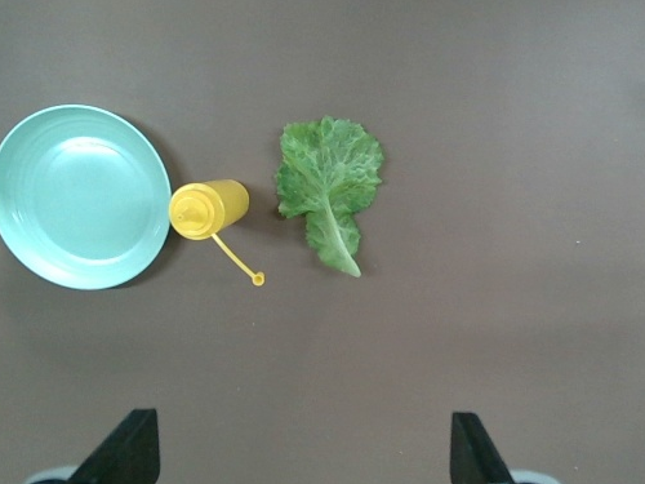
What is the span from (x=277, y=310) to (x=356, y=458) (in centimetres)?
20.8

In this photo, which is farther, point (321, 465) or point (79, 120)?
point (321, 465)

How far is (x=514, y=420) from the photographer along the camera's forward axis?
0.585 meters

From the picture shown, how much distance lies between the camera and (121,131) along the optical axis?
0.537 metres

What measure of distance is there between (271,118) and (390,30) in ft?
0.511

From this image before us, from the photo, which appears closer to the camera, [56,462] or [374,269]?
[374,269]

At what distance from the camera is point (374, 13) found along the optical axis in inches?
20.44

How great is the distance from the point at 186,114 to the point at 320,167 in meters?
0.158

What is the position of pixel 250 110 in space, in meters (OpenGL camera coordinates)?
(-0.077, 0.142, -0.544)

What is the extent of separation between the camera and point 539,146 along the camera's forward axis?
1.742ft

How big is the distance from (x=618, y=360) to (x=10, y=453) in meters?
0.744

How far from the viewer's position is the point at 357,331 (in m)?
0.578

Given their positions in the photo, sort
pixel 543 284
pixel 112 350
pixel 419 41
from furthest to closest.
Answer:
pixel 112 350 → pixel 543 284 → pixel 419 41

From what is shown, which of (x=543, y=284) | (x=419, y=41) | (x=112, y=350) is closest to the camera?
(x=419, y=41)

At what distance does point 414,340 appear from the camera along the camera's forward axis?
57.6 cm

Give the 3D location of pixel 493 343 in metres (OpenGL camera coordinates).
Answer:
(0.198, -0.118, -0.571)

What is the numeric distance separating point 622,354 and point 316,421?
368 mm

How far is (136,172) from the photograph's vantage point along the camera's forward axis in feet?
1.819

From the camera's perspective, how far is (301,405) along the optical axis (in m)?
0.596

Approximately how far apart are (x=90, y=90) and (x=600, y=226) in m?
0.580

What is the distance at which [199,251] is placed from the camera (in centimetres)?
57.2

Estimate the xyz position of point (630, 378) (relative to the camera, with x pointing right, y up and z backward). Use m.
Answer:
(0.362, -0.161, -0.568)

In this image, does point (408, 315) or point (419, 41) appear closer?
point (419, 41)
